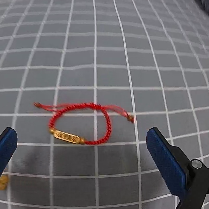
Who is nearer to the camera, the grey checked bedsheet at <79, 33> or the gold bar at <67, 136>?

The gold bar.

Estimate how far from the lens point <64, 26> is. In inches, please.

About 10.2 in.

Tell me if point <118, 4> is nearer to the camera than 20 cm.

No.

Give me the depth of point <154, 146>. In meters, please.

About 0.106 m.

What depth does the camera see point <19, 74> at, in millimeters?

About 201 mm.

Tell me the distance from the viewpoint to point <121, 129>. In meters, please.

About 0.191 m.

